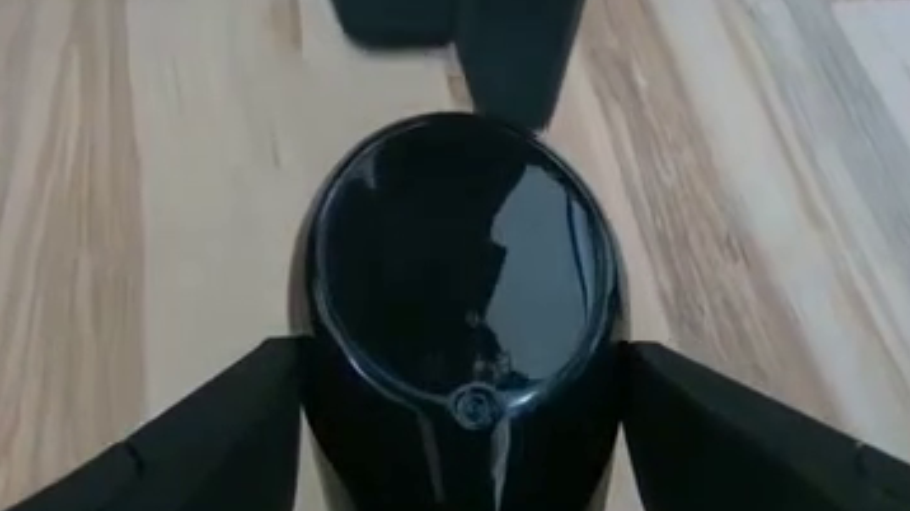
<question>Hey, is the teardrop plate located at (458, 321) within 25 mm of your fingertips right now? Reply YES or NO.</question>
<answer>YES</answer>
